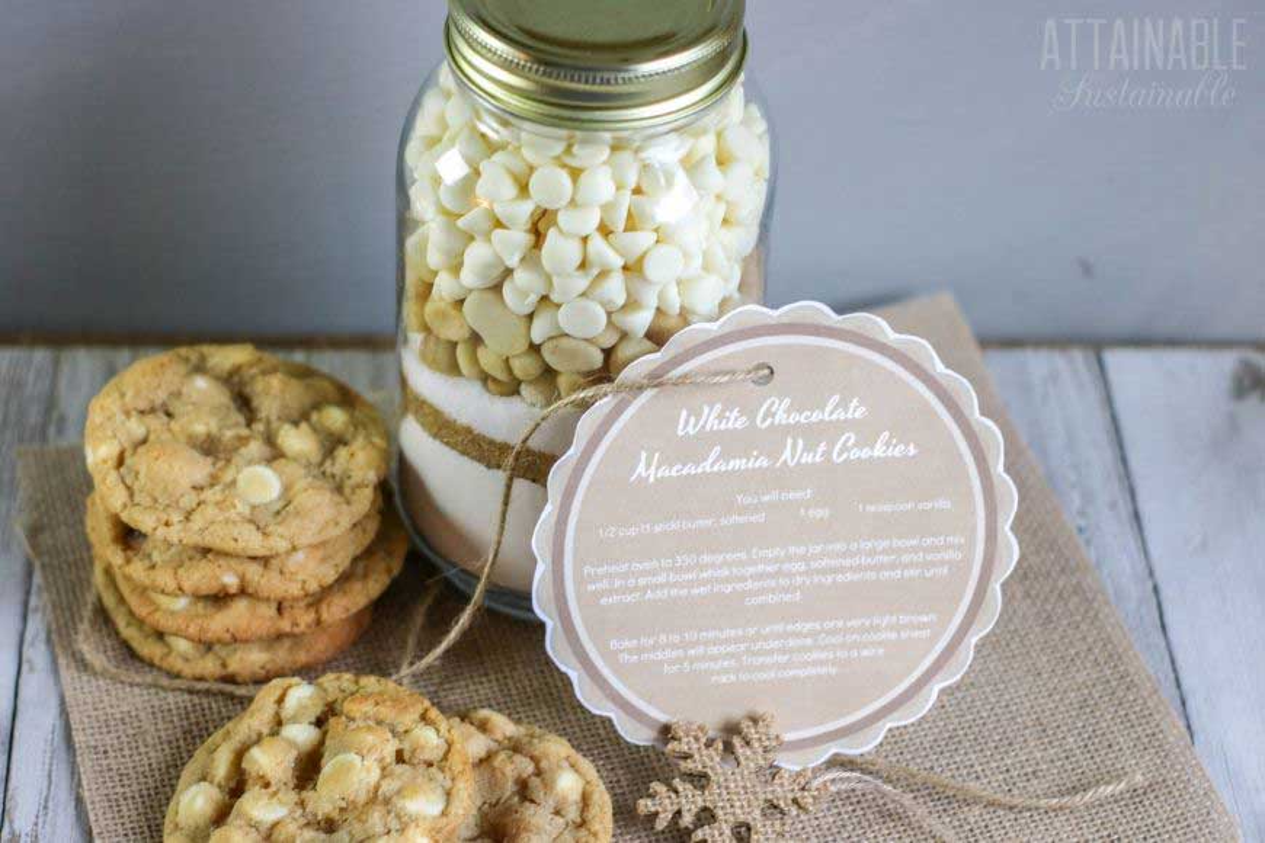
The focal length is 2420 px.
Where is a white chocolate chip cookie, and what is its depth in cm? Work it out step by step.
Position in the image: (233, 451)
Edge pixels: (85, 433), (384, 468)
Span in the image = sqrt((384 - 85)^2 + (468 - 433)^2) = 301 px
True span: about 7.5 cm
Depth = focal length * true span / span in the image = 2420 * 7.5 / 301 = 60.3 cm
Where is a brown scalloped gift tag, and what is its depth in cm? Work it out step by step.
Position in the image: (778, 534)
Edge pixels: (547, 638), (1001, 442)
Span in the image = sqrt((1001 - 547)^2 + (638 - 442)^2) = 495 px
True span: about 11.7 cm
Depth = focal length * true span / span in the image = 2420 * 11.7 / 495 = 57.2 cm
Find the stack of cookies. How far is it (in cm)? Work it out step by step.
Position in the image: (236, 513)
Edge pixels: (178, 351), (294, 670)
Span in the image = sqrt((294 - 178)^2 + (670 - 351)^2) = 339 px
True span: about 8.4 cm
Depth = focal length * true span / span in the image = 2420 * 8.4 / 339 = 60.0 cm
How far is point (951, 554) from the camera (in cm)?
58.1
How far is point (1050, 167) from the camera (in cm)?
70.1
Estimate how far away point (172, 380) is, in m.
0.617
